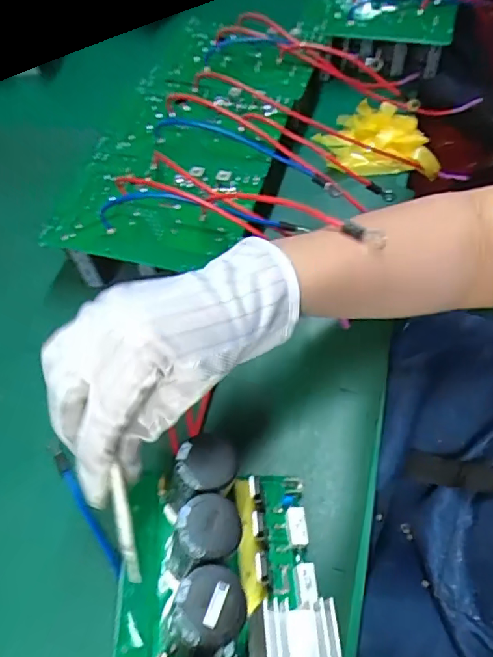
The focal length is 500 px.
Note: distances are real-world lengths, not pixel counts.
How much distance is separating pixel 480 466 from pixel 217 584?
0.285 m

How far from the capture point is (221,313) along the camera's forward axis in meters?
0.257

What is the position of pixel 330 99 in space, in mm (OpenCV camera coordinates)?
(88, -241, 526)

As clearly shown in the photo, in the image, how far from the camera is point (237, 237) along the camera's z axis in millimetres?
388

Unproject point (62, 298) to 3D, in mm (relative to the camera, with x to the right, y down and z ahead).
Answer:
(-161, -26, 435)

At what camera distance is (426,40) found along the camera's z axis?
0.520m

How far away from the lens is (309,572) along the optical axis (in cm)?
29.2

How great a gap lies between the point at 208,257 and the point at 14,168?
1.044 feet

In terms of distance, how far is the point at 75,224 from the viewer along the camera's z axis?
396mm

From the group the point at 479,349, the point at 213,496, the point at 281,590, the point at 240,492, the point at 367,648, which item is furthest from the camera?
the point at 479,349

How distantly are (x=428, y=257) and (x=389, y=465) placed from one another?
0.163m

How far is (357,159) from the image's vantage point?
1.616 feet

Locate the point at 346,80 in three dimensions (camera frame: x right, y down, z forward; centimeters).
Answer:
(10.1, -24.9, 50.2)

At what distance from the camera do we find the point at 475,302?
372mm

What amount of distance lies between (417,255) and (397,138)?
200 millimetres

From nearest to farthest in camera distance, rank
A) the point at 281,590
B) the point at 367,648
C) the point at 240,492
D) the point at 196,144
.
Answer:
1. the point at 281,590
2. the point at 240,492
3. the point at 367,648
4. the point at 196,144

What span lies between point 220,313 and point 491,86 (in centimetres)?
68.2

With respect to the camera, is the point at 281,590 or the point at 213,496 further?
the point at 281,590

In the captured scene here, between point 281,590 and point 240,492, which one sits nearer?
point 281,590

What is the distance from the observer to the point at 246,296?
26.7cm

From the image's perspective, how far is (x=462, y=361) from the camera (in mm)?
466

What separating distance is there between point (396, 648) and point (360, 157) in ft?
1.394
